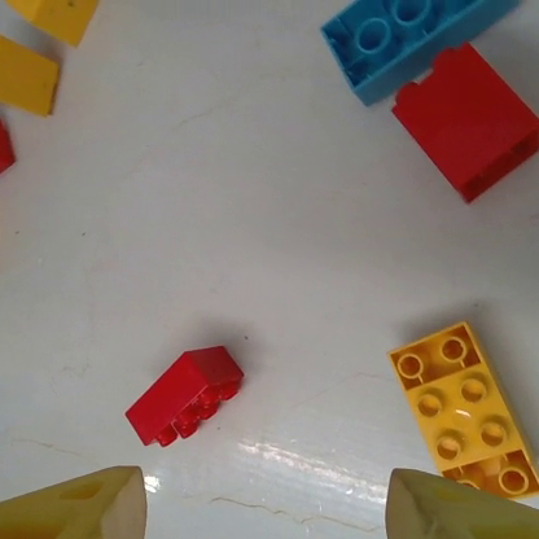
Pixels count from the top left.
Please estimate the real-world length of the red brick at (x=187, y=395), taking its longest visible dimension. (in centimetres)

5.6 cm or so.

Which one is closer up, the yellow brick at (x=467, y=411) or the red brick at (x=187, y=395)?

The yellow brick is nearer.

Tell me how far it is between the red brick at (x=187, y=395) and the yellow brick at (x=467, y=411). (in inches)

Around 4.5 in, point to point.

